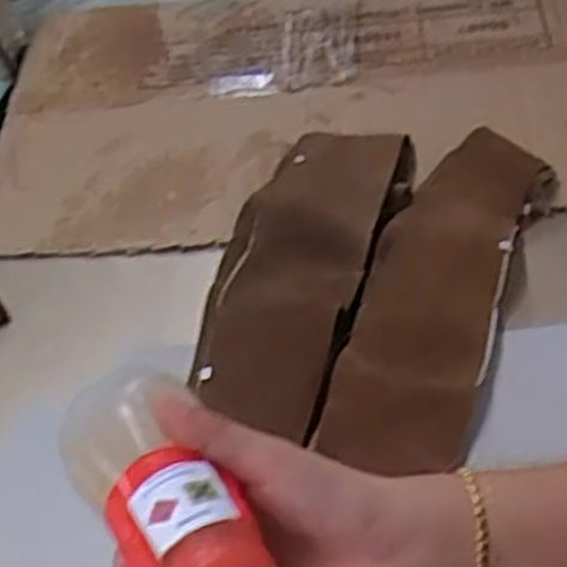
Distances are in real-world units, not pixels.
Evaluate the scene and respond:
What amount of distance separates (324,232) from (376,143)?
118 mm

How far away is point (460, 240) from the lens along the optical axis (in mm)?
630

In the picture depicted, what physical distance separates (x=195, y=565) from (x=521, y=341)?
31.1 centimetres

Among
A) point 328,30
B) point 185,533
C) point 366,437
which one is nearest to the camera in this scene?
point 185,533

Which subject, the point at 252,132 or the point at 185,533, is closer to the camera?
the point at 185,533

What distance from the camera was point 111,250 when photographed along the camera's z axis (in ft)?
2.330

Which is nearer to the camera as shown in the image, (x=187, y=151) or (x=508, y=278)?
(x=508, y=278)

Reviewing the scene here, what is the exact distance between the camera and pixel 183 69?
2.745 feet

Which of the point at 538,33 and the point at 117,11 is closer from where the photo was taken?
the point at 538,33

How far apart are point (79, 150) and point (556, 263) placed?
1.298ft

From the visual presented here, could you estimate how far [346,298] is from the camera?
23.63 inches

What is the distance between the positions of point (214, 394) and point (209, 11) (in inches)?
18.35

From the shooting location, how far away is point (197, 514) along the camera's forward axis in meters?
0.356

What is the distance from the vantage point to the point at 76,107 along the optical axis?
32.21 inches

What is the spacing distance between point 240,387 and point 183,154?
26.7 centimetres

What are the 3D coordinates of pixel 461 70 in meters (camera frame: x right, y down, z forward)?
(0.149, -0.178, 0.780)

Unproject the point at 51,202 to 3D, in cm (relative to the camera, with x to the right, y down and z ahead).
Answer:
(-18.5, -6.5, 75.0)

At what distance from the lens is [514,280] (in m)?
0.602

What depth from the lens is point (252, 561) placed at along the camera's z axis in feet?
1.149

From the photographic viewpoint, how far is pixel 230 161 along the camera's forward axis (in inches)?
29.71

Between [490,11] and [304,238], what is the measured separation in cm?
34.3

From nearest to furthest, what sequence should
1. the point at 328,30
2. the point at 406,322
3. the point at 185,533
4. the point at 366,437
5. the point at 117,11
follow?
the point at 185,533, the point at 366,437, the point at 406,322, the point at 328,30, the point at 117,11

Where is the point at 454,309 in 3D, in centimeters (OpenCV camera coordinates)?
(10.8, 1.6, 59.0)
